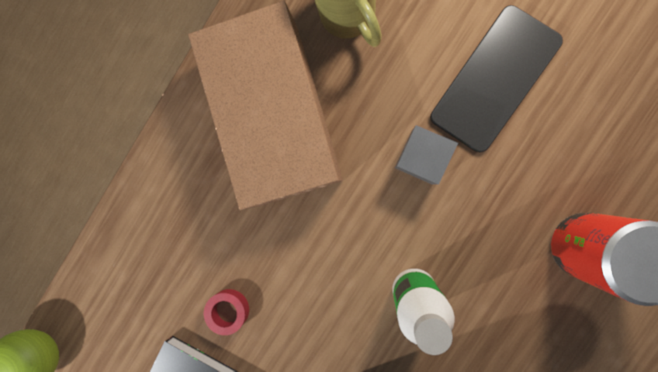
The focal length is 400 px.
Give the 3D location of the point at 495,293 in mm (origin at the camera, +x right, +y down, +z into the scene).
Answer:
(192, 124, 467)

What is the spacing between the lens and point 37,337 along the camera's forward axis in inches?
19.15

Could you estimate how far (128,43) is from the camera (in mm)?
1303

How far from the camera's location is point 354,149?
0.482 m

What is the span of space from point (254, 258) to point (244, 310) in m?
0.062

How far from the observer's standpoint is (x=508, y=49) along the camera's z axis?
1.495 feet

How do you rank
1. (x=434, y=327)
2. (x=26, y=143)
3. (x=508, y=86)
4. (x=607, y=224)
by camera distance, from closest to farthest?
(x=434, y=327) < (x=607, y=224) < (x=508, y=86) < (x=26, y=143)

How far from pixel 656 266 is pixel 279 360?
1.302ft

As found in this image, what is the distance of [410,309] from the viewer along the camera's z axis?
0.364 metres

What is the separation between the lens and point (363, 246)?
1.580 feet

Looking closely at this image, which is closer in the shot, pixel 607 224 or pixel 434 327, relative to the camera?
pixel 434 327

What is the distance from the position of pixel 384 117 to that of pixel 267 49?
6.09 inches

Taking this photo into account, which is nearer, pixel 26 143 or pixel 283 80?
pixel 283 80

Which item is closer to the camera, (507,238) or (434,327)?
(434,327)

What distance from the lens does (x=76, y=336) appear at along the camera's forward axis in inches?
20.45

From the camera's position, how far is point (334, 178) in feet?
1.355

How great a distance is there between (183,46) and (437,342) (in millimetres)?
1240

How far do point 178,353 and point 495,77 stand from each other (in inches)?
19.36

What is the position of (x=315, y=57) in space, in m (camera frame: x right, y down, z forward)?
(-0.016, -0.154, 0.486)

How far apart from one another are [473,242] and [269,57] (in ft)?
1.007

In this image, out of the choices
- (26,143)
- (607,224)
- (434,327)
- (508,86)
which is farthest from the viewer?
(26,143)

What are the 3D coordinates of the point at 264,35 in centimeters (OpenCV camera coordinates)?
(-6.6, -15.6, 41.9)

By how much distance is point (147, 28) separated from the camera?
4.252ft
